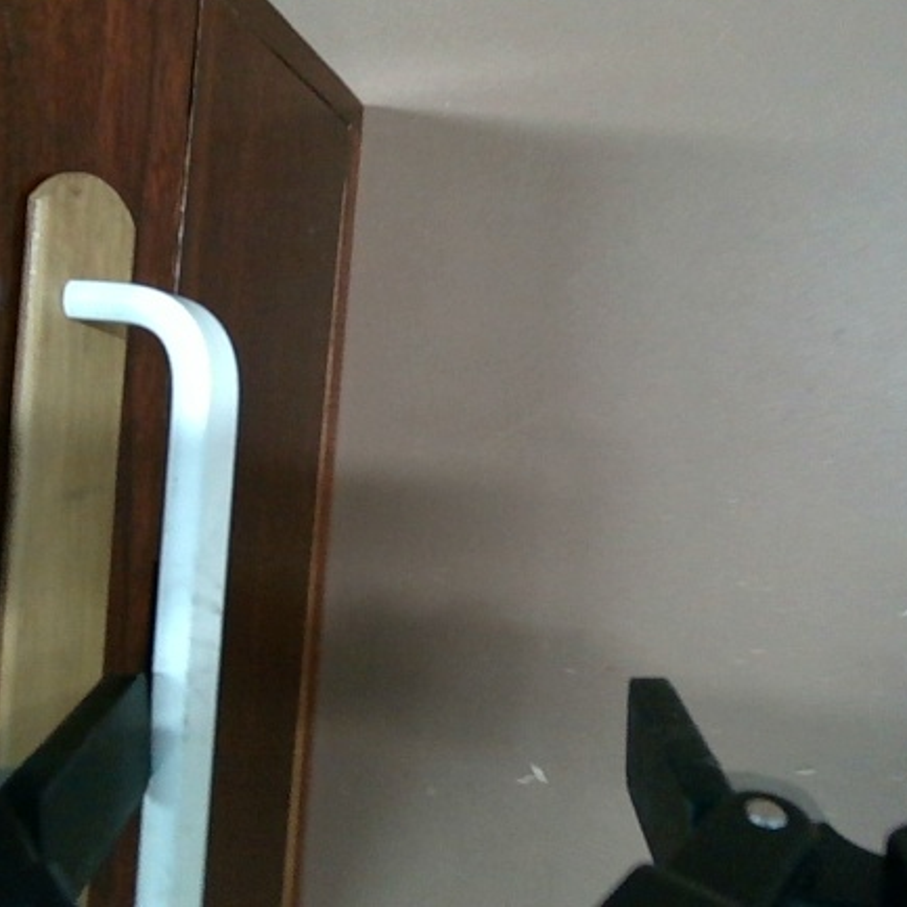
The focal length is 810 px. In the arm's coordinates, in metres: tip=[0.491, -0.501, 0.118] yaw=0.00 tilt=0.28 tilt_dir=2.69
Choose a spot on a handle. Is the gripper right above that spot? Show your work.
Handle: at (193, 572)
Going straight down, the gripper lands at: (505, 595)
Error right in the image ≈ -0.023 m
Error up in the image ≈ 0.035 m
Image right, in the arm's axes = (cos(yaw), sin(yaw)) = (cos(0.00), sin(0.00)) = (1.000, 0.000)
Image up, in the arm's axes = (-sin(yaw), cos(yaw)) = (0.000, 1.000)
Move = error right × image right + error up × image up = -0.023 × (1.000, 0.000) + 0.035 × (0.000, 1.000) = (-0.023, 0.035) m
Target = tip + move = (0.491, -0.501) + (-0.023, 0.035) = (0.468, -0.466) m
Distance to move = √((-0.023)² + 0.035²) = 0.042 m
Lined up (within 0.02 m)? 0.042 ≥ 0.02, so no
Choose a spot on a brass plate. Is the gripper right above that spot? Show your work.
Brass plate: at (59, 510)
Going straight down, the gripper lands at: (505, 595)
Error right in the image ≈ -0.048 m
Error up in the image ≈ 0.046 m
Image right, in the arm's axes = (cos(yaw), sin(yaw)) = (cos(0.00), sin(0.00)) = (1.000, 0.000)
Image up, in the arm's axes = (-sin(yaw), cos(yaw)) = (0.000, 1.000)
Move = error right × image right + error up × image up = -0.048 × (1.000, 0.000) + 0.046 × (0.000, 1.000) = (-0.048, 0.046) m
Target = tip + move = (0.491, -0.501) + (-0.048, 0.046) = (0.443, -0.455) m
Distance to move = √((-0.048)² + 0.046²) = 0.066 m
Lined up (within 0.02 m)? 0.066 ≥ 0.02, so no
